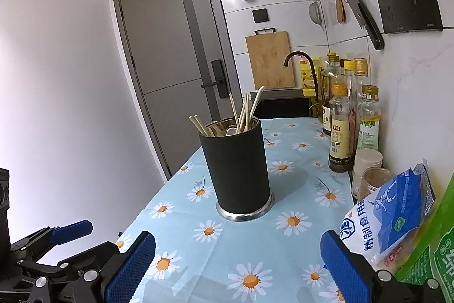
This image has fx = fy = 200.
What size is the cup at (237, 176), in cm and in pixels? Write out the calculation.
Physical span ≈ 19.6 cm
Endpoints: (228, 119), (245, 220)
Span in the image = √((245 - 228)² + (220 - 119)²) = 102 px
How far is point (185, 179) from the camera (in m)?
0.547
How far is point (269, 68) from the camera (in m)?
1.119
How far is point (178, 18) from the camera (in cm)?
108.0
